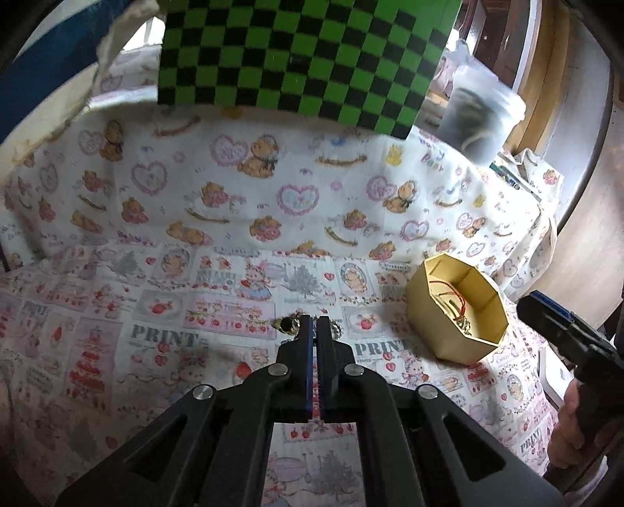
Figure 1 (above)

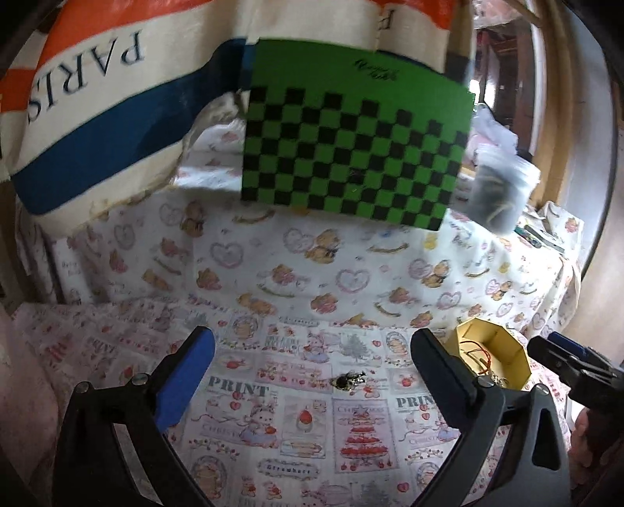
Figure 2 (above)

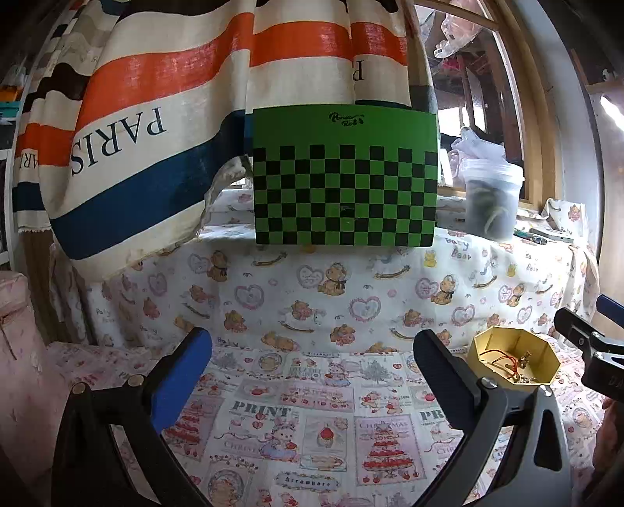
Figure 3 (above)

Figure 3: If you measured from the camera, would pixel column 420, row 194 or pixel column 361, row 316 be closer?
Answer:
Pixel column 420, row 194
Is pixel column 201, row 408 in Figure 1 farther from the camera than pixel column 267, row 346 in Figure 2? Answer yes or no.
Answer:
No
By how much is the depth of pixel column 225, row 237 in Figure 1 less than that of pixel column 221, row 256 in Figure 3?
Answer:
3.9 centimetres
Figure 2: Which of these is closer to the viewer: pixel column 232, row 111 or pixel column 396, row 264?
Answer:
Pixel column 232, row 111
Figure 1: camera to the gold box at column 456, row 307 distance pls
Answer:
23.9 centimetres
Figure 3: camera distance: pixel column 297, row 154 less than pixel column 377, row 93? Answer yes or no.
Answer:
Yes
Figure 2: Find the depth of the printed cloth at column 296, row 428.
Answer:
15.7 centimetres
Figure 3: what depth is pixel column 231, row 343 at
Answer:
28.6 centimetres
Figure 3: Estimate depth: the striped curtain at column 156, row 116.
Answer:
18.9 centimetres
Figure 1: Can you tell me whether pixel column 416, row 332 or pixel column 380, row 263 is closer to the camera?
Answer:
Pixel column 416, row 332
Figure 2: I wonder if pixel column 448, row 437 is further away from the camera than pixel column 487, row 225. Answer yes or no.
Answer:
No
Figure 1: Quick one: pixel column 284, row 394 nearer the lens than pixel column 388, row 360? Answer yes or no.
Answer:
Yes
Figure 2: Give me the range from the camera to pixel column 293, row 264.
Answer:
23.5 centimetres
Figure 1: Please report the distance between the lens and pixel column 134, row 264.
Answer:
18.1 centimetres
